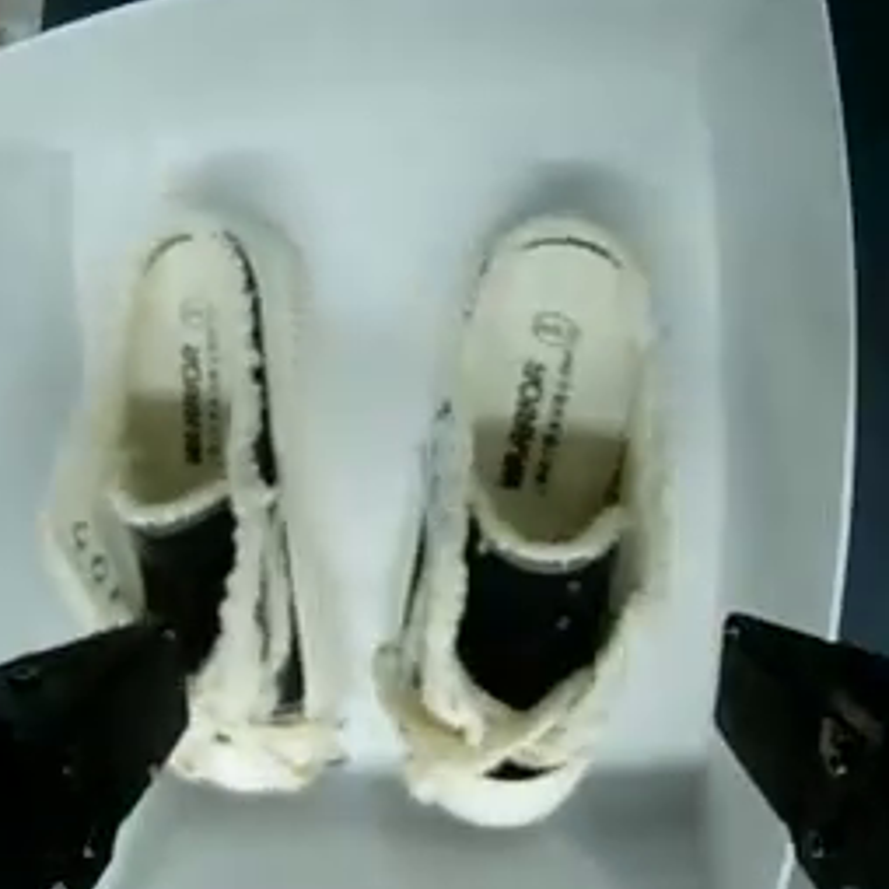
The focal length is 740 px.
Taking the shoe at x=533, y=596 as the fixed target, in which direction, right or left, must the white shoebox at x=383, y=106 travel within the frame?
right

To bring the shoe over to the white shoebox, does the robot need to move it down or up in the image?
up

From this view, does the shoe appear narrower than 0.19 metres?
Yes

